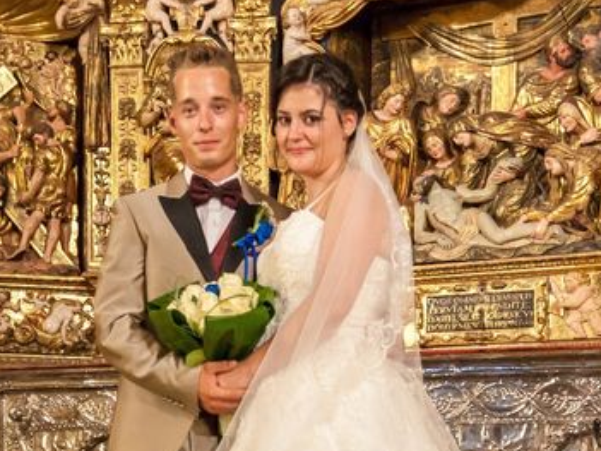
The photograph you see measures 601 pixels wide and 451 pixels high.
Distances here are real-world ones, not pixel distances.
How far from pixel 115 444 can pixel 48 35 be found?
8.87 m

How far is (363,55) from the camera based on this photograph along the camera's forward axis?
13.0m

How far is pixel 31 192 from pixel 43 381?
3202 millimetres

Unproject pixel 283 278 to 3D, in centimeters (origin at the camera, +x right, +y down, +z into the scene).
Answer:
(-5, 15, 476)

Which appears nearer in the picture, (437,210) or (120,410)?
(120,410)

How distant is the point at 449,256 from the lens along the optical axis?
11701 millimetres

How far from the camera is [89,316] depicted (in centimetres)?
1272

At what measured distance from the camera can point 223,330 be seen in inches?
180

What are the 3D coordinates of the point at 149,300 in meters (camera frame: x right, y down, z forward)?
(-0.43, 0.21, 4.88)

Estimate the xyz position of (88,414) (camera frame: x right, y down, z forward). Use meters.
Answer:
(-1.23, 1.09, 9.96)

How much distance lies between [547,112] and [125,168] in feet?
10.7

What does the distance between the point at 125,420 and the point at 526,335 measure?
21.8 ft

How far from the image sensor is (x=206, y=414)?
16.0 ft

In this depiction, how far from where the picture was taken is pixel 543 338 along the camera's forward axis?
11.1 m

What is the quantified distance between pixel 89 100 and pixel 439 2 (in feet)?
9.14

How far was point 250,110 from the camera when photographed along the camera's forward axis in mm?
12735

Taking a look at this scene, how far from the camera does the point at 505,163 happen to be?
11.8 meters

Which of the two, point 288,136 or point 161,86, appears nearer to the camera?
point 288,136

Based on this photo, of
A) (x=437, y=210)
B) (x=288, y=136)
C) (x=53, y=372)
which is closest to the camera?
(x=288, y=136)

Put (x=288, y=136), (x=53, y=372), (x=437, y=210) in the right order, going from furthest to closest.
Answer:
(x=437, y=210) → (x=53, y=372) → (x=288, y=136)

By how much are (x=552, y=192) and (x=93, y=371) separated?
11.5 feet

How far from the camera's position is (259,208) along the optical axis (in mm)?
5017
